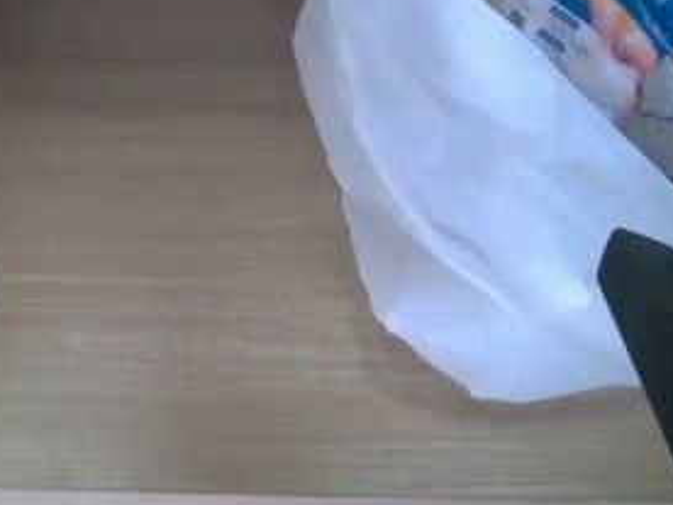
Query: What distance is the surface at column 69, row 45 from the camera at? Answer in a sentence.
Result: The distance from the camera to the surface at column 69, row 45 is 56.7 centimeters.
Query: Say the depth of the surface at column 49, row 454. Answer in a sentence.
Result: The depth of the surface at column 49, row 454 is 38.7 centimeters.
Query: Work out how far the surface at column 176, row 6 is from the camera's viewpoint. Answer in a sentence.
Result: The camera's distance to the surface at column 176, row 6 comes out to 60.6 centimeters.
